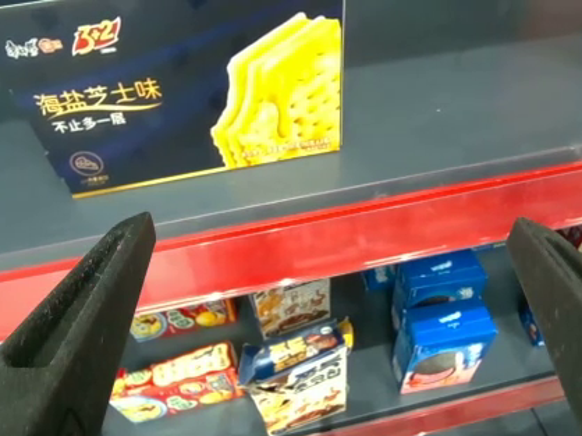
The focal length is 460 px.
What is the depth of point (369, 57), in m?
0.334
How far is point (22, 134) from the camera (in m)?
0.295
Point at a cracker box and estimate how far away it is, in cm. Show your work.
Location: (184, 98)
Opposite edges: (14, 98), (341, 98)
Span in pixels = 341 - 14 = 327 px
True span: about 15.7 cm
Distance = focal length * true span / span in pixels = 460 * 15.7 / 327 = 22.1 cm
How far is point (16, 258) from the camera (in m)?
0.232
